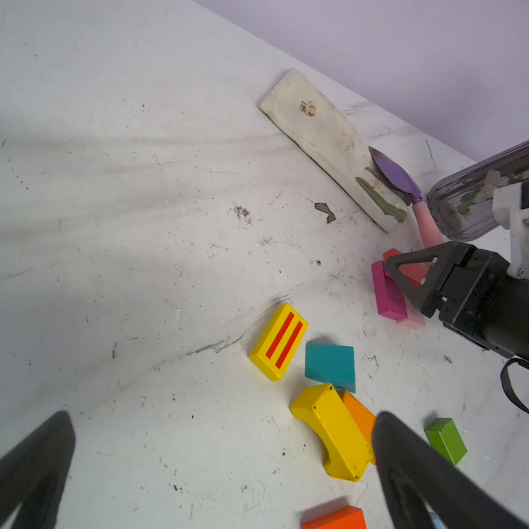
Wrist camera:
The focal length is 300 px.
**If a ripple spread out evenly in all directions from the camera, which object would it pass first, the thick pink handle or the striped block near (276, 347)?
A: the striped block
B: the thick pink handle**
A

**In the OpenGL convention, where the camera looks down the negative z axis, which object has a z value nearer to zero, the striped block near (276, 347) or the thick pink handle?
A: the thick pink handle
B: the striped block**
B

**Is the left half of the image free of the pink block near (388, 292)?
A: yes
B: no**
A

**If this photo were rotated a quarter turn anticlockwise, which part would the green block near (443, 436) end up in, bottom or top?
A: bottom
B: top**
B

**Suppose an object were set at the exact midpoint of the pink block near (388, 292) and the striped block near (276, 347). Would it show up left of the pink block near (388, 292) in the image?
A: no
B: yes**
B

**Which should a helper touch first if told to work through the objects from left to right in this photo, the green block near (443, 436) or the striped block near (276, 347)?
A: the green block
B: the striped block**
B

